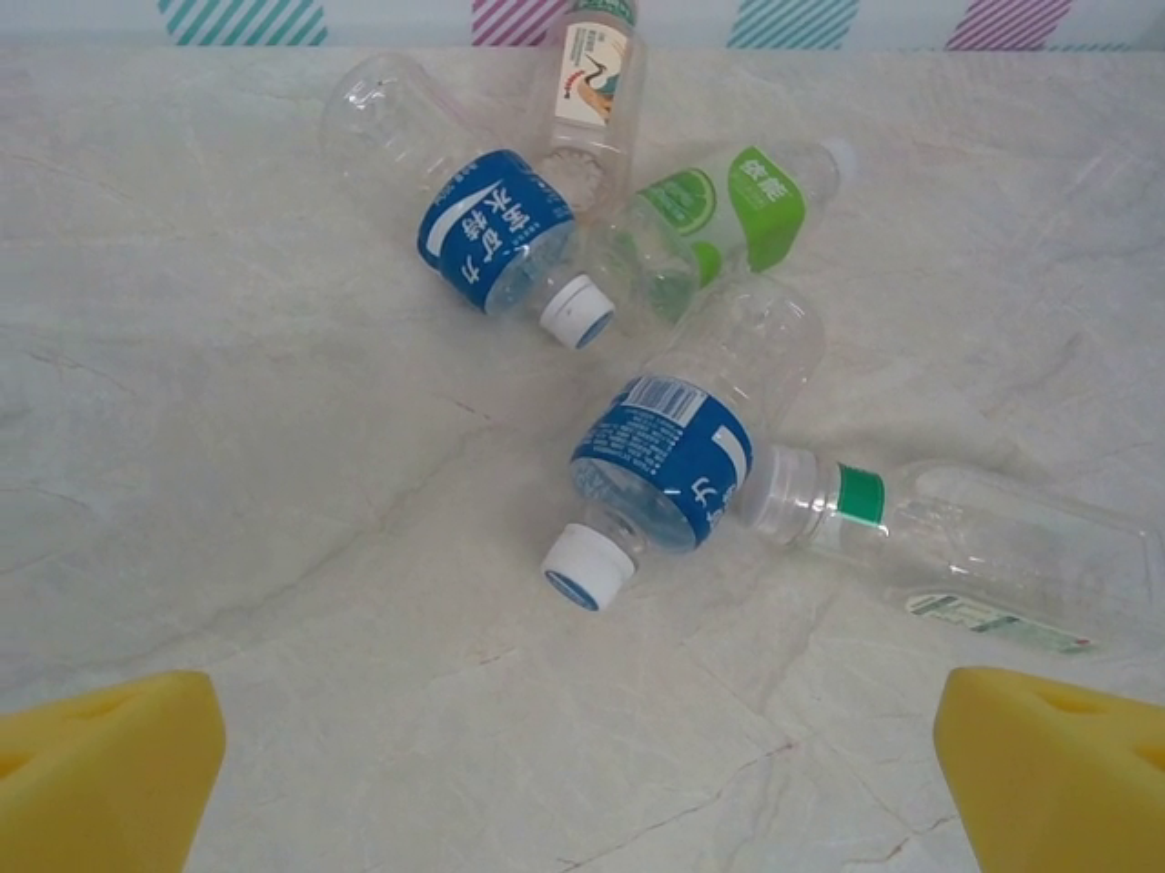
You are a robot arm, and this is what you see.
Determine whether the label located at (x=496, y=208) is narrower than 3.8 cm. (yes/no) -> No
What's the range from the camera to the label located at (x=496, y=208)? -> Approximately 31.0 cm
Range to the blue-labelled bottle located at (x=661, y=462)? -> Approximately 26.3 cm
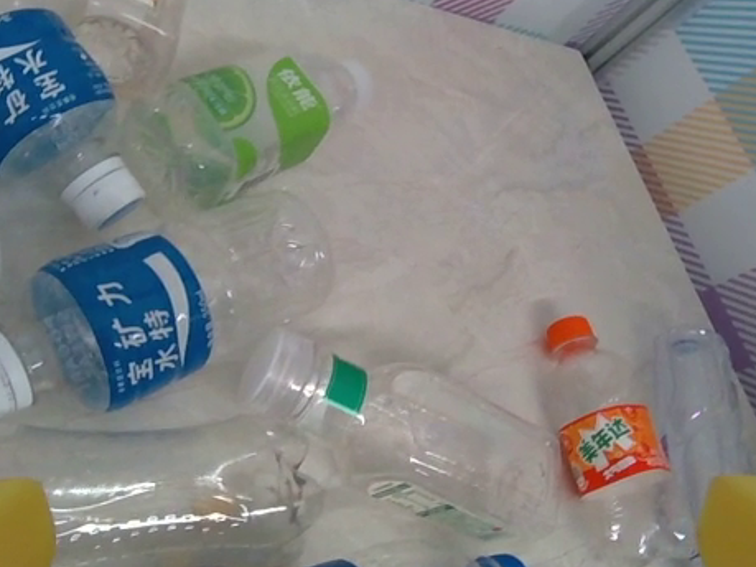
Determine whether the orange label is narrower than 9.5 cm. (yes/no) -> Yes
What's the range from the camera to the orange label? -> Approximately 37.7 cm
